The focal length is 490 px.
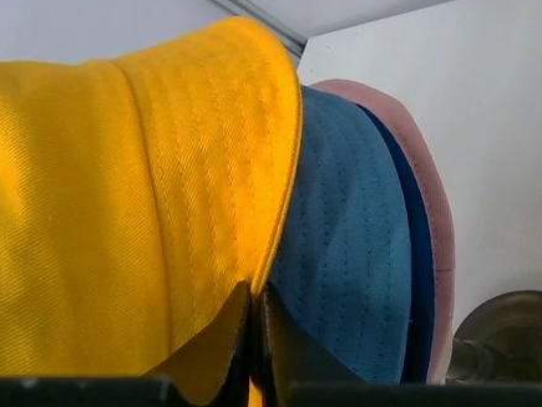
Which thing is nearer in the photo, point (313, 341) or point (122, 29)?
point (313, 341)

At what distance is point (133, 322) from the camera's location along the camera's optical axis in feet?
0.465

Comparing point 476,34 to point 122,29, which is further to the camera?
point 122,29

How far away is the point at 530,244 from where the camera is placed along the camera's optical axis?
0.473 metres

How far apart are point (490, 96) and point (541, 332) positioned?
0.275 m

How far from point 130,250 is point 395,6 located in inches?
27.81

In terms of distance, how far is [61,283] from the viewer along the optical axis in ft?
0.457

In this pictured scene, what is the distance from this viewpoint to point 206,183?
0.152 metres

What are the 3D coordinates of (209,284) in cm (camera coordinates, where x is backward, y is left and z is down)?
(-14.6, 1.8, 2.4)

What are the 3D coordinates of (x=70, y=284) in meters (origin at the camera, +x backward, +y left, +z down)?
(-0.140, 0.059, 0.024)

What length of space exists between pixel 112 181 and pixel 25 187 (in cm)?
2.5

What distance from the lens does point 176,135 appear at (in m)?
0.157

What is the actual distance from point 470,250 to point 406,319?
16.22 inches

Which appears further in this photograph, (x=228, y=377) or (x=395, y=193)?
(x=395, y=193)

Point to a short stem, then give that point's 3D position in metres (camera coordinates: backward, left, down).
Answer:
(469, 360), at (-0.460, -0.190, 0.150)

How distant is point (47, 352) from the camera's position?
13.4 centimetres

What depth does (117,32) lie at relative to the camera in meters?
0.804

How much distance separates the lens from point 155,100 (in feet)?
0.536
